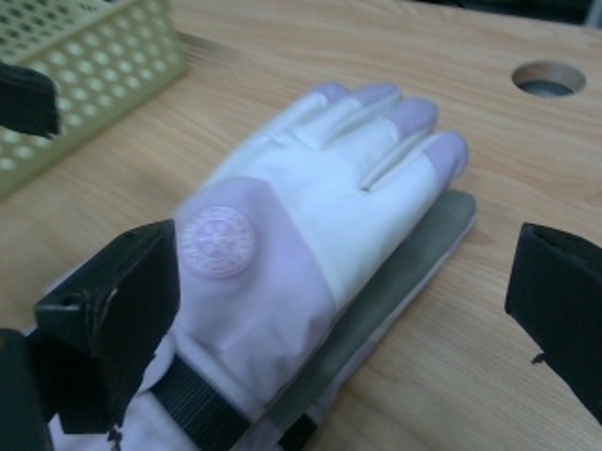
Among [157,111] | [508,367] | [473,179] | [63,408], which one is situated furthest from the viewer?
[157,111]

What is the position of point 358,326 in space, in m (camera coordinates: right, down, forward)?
(0.025, 0.044, 0.178)

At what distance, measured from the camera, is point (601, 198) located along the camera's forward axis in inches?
9.01

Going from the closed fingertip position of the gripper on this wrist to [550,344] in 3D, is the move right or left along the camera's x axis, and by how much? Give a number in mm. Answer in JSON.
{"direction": "right", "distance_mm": 39}

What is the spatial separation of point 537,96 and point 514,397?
22.2cm

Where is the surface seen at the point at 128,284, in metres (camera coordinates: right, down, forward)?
(-0.031, 0.011, 0.072)

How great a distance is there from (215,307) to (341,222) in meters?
0.056

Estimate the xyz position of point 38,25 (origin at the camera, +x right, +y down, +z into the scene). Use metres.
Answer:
(-0.291, -0.222, 0.449)

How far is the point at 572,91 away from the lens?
300 mm

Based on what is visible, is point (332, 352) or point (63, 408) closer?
point (63, 408)

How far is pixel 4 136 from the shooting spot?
0.957 ft

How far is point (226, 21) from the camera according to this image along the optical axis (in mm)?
451

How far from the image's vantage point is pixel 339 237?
0.504ft

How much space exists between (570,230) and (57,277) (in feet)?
0.987

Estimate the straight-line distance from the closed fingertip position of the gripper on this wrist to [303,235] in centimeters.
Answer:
4.5

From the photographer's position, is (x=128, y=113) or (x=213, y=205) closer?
(x=213, y=205)

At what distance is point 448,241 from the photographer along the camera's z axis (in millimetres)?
205

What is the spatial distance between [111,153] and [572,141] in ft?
1.093

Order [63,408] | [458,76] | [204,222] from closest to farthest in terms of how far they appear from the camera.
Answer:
[63,408]
[204,222]
[458,76]

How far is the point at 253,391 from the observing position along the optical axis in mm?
129

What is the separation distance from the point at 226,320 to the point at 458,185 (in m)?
0.174

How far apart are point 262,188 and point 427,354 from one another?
10.7 cm

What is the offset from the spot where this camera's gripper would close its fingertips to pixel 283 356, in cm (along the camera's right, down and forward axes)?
(-1.5, 3.5, 2.4)

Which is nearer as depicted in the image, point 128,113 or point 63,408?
point 63,408

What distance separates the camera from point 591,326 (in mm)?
68

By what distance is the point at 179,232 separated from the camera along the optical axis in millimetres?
159

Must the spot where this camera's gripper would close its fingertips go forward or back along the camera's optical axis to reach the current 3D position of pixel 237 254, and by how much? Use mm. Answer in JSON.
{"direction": "forward", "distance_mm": 38}
